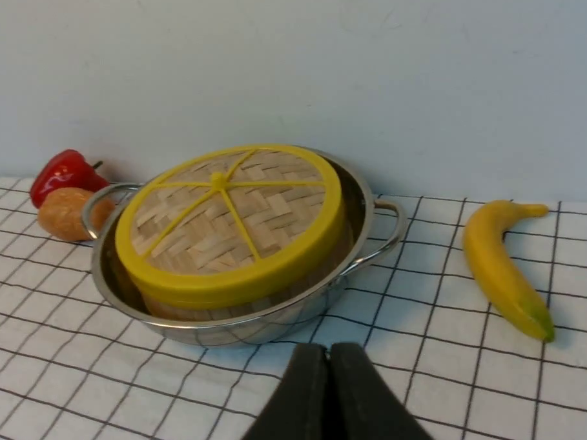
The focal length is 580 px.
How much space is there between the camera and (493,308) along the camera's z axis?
51.8 centimetres

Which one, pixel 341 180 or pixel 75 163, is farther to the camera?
pixel 75 163

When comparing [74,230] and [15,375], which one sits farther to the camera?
[74,230]

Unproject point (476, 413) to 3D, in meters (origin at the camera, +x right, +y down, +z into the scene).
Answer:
(0.140, 0.148, 0.441)

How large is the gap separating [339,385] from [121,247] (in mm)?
488

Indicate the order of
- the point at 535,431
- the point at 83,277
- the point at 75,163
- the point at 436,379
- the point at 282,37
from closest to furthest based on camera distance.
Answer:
the point at 535,431 → the point at 436,379 → the point at 282,37 → the point at 83,277 → the point at 75,163

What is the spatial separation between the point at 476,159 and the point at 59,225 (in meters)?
0.484

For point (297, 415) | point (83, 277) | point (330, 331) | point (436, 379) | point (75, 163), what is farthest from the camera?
point (75, 163)

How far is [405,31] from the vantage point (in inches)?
22.20

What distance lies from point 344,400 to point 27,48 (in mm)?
753

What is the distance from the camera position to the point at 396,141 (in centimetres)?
64.5

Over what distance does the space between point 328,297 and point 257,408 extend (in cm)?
11.2

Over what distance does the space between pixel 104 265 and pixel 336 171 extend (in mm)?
254

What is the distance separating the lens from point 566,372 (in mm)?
452

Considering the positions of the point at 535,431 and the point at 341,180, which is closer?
the point at 535,431

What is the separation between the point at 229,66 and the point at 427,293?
0.326 metres

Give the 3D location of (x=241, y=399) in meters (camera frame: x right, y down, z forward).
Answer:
(-0.045, 0.153, 0.497)

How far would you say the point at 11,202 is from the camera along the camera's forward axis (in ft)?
2.765

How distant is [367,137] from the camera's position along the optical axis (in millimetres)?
654

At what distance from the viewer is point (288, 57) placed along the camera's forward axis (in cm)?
62.2

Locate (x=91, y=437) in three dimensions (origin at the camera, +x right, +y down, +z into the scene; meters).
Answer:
(-0.172, 0.185, 0.501)

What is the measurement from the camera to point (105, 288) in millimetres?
544

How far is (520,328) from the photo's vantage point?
1.596ft
